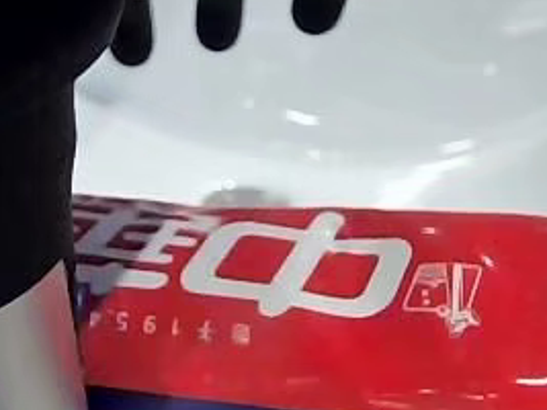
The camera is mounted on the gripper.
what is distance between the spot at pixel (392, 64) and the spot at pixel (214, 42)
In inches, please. Approximately 8.8 in.
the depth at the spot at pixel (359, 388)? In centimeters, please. Approximately 8.8 cm.
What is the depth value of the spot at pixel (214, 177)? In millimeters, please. Approximately 379 mm.
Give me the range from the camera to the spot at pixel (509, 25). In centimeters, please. Approximately 34.5 cm.
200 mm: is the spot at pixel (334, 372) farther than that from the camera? No.
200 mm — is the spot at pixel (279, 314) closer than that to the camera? Yes.
